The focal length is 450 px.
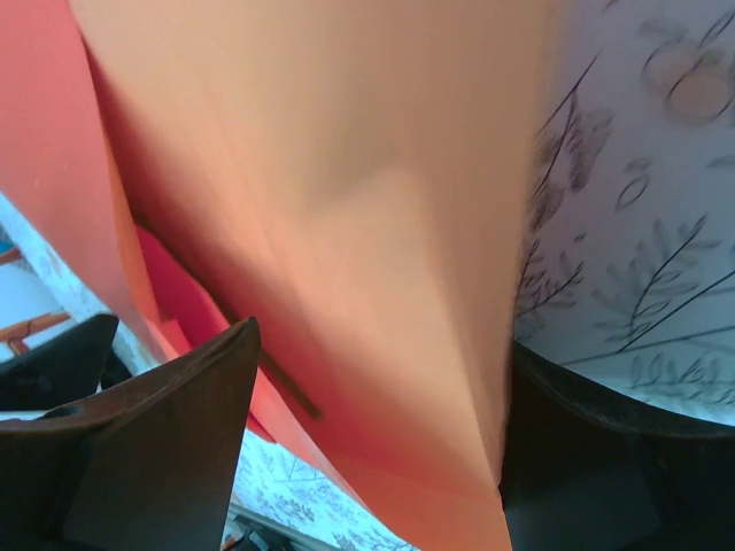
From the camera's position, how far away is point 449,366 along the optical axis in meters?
0.168

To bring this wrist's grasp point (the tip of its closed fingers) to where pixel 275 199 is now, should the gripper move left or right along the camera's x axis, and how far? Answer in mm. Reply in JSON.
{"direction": "left", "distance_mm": 37}

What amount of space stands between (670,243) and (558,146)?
3.2 centimetres

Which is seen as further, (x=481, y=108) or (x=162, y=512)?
(x=481, y=108)

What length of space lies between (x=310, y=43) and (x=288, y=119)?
2.9 cm

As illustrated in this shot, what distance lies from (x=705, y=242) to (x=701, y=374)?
0.117ft

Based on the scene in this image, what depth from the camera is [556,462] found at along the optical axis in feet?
0.270

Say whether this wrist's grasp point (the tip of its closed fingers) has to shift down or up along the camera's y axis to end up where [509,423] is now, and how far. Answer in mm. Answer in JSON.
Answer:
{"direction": "down", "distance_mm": 17}

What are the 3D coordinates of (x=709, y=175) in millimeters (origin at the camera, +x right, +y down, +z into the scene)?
(66, -19, 87)

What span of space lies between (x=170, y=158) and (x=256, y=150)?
2.88 inches

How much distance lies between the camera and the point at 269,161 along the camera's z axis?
0.174 metres

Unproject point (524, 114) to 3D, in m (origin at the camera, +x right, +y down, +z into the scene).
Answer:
(0.036, -0.037, 0.104)

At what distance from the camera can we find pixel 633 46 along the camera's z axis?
84mm

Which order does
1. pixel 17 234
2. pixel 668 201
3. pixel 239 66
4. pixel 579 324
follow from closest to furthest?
pixel 668 201 < pixel 579 324 < pixel 239 66 < pixel 17 234

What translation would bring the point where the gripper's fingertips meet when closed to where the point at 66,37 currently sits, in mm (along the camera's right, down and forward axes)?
(-139, -129, 59)

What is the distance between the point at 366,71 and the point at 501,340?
8.3cm

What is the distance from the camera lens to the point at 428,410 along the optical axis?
0.191 metres

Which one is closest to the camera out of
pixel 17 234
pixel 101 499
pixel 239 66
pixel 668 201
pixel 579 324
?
pixel 101 499

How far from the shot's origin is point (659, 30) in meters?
0.081

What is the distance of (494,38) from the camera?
0.100 m

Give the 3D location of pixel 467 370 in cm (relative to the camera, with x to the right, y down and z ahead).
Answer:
(3.5, 3.5, 16.2)

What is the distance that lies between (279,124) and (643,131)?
0.114 meters

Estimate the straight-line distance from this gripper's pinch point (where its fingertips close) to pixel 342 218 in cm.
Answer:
4.3

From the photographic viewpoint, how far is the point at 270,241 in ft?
0.669

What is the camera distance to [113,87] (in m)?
0.218

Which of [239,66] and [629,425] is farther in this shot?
[239,66]

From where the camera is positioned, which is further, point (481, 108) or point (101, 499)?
point (481, 108)
